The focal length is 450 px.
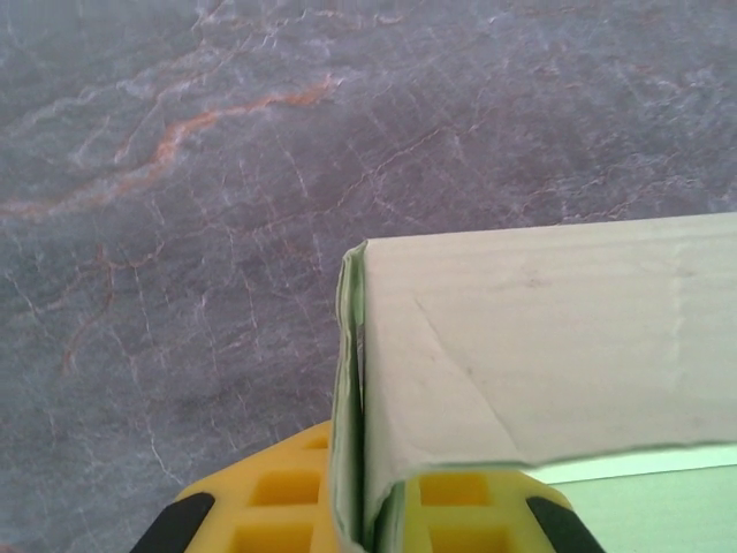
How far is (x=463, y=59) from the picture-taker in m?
0.231

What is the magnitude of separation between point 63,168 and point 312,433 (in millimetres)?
145

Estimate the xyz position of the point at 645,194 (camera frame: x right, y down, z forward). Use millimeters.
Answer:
(151, -45, 241)

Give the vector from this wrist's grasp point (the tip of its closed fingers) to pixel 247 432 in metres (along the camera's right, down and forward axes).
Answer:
(-0.042, 0.019, 0.064)

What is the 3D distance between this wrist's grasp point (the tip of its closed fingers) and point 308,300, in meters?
0.089

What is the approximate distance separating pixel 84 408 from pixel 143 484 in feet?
0.102

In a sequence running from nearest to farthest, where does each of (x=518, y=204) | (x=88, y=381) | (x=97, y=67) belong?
(x=88, y=381) → (x=97, y=67) → (x=518, y=204)

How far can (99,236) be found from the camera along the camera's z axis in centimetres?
16.1

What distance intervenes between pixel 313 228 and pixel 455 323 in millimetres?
134

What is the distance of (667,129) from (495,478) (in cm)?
27.3

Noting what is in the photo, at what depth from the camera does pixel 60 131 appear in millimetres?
167

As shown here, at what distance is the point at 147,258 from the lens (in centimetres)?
16.4

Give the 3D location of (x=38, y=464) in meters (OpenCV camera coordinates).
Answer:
(-0.100, 0.058, 0.139)

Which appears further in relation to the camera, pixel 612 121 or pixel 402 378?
pixel 612 121

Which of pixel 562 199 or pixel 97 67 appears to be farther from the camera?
pixel 562 199

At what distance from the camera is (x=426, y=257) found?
0.064 metres

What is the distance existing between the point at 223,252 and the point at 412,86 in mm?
121

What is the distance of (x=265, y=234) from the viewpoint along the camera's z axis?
0.583 feet

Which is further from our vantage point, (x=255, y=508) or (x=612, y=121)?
(x=612, y=121)

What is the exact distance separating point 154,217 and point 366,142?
9.4 centimetres

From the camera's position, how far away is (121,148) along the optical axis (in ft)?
0.563

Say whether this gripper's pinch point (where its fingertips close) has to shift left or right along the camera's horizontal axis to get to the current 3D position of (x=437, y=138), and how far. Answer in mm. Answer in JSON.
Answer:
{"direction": "right", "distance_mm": 34}

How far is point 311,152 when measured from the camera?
0.193 m

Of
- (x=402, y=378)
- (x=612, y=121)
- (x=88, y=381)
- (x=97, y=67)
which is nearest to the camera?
(x=402, y=378)

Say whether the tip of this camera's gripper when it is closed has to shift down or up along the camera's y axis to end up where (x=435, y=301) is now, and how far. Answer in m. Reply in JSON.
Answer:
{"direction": "up", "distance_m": 0.032}

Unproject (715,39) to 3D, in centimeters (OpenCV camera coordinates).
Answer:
(23.2, -15.6, 29.6)

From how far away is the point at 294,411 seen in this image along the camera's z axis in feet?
0.535
